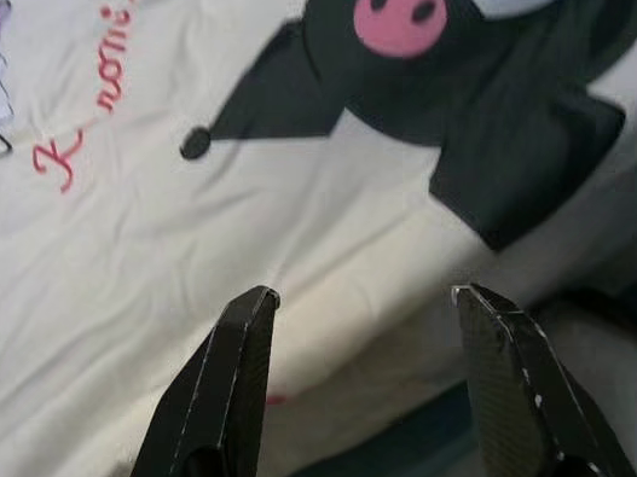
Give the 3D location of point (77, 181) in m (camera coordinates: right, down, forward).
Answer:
(-0.143, -0.034, 0.298)

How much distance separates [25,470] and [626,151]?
0.996 ft

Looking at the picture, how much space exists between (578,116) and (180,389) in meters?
0.18

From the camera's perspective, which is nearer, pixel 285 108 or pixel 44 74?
pixel 285 108

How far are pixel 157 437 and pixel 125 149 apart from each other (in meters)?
0.25

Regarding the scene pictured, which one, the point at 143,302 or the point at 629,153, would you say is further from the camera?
the point at 143,302

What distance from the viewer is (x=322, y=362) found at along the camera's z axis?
0.22m

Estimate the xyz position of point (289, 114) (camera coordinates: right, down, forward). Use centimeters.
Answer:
(-1.3, -5.9, 23.7)

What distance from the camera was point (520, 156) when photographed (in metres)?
0.19

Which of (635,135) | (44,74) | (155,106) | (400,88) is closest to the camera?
(635,135)

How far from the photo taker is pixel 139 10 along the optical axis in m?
0.34

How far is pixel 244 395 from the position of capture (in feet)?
0.27

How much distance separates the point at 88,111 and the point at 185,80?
7.9 cm

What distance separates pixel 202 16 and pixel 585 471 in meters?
0.31

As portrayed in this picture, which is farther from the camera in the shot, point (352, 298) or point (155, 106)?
point (155, 106)

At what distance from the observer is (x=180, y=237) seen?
0.788ft

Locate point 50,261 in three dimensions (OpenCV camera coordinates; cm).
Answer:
(-14.9, 1.3, 27.9)

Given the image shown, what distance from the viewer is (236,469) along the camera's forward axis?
72 mm

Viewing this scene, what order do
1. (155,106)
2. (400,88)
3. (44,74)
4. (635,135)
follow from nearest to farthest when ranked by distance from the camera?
(635,135)
(400,88)
(155,106)
(44,74)

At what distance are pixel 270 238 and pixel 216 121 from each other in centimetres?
7.6

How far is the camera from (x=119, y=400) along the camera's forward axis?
0.753 ft

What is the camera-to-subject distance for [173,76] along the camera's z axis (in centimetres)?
29.5

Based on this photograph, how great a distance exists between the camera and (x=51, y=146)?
1.073 feet
